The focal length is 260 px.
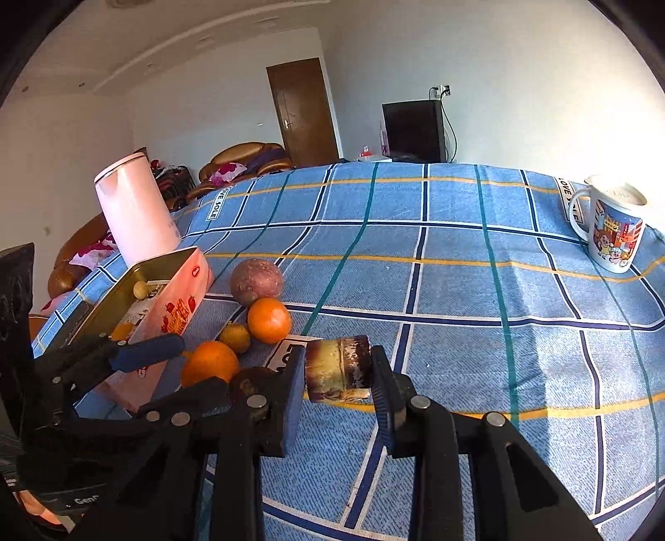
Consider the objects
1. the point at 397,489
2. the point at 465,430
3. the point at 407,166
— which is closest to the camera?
the point at 465,430

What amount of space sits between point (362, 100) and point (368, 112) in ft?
0.714

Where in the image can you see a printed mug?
(609,224)

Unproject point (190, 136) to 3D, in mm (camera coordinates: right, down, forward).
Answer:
(-2365, -2435, 3132)

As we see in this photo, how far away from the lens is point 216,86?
2.796m

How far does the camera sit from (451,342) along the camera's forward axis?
164mm

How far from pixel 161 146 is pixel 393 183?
14.995 feet

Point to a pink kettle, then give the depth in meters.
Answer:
(135, 212), 0.344 meters

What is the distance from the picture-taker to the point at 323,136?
3843mm

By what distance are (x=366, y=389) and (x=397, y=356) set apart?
0.062 m

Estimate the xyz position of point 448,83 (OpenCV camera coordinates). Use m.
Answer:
(0.695, -1.247, 1.080)

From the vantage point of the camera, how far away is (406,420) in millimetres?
70

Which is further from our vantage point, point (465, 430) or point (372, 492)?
point (372, 492)

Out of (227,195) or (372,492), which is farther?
(227,195)

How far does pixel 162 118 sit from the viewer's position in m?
2.768

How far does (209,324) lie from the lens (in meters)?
0.230

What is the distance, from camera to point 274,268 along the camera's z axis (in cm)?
22.4

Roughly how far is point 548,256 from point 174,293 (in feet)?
1.325

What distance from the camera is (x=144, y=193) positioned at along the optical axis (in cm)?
34.7
